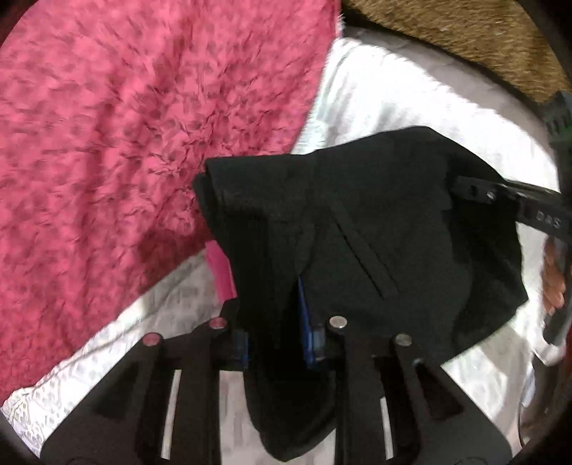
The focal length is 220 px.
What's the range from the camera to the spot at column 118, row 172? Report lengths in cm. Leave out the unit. 14
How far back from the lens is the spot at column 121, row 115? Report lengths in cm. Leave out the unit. 12
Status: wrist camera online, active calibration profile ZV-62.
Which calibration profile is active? Profile ZV-62
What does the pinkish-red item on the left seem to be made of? It seems to be made of soft, fuzzy fabric.
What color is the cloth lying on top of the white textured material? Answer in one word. Black
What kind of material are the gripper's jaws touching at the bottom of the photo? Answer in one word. Fabric
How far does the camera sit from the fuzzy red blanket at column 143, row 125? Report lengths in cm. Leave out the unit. 14
